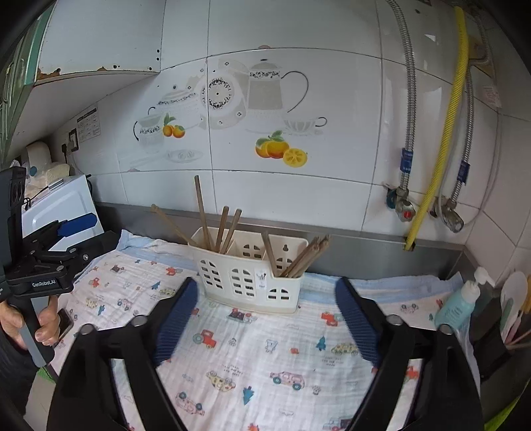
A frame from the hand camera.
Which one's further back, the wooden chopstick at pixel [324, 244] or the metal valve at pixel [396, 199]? metal valve
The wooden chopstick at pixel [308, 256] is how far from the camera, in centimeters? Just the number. 22.1
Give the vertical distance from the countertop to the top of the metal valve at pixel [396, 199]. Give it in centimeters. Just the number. 22.3
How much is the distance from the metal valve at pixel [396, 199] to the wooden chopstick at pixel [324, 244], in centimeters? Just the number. 23.2
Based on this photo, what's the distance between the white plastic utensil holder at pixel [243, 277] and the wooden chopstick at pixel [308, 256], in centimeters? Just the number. 14.1
